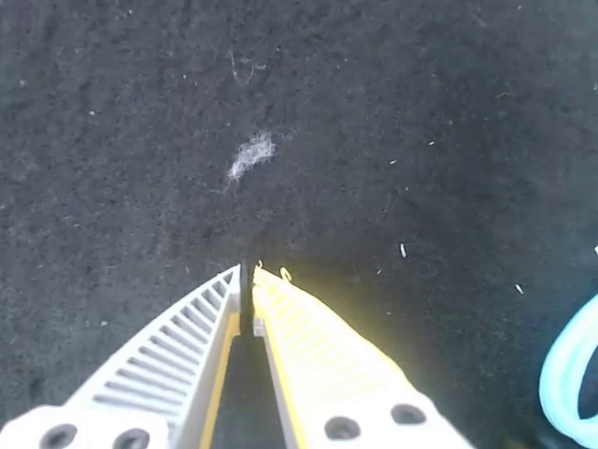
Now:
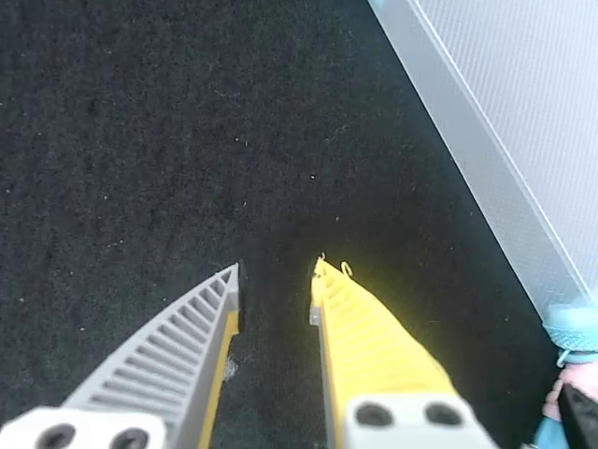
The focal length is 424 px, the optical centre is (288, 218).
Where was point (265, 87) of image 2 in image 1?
out of view
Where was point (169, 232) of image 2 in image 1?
[183, 13]
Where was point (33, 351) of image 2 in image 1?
[39, 152]
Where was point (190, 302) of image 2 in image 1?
on the gripper
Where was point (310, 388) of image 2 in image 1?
[361, 179]
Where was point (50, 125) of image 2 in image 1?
out of view
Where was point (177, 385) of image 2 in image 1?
on the gripper
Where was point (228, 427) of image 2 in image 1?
[269, 226]
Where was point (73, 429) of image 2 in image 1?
on the gripper
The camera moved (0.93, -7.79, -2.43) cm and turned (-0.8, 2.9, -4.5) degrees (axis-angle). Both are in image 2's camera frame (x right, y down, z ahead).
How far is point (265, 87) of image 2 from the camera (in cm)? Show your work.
Same point in image 1: out of view, so can't triangulate
Estimated depth ≈ 16.8 cm
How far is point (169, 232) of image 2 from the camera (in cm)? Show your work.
Same point in image 1: (183, 13)
Lens distortion: small
Corrected for the turn = (183, 13) rotated by (0.8, -2.9, 4.5) degrees = (176, -6)
Shift in y = -6 - 232 = -238 px
Pixels from centre = -6 - 218 = -224 px
Depth = (focal length · move down - pixels from centre · move ahead) / shift = (424 · (-7.79) - (-224) · (-2.43)) / (-238) = (-3302.96 - 544.32) / (-238) = -3847.28 / (-238) = 16.2 cm
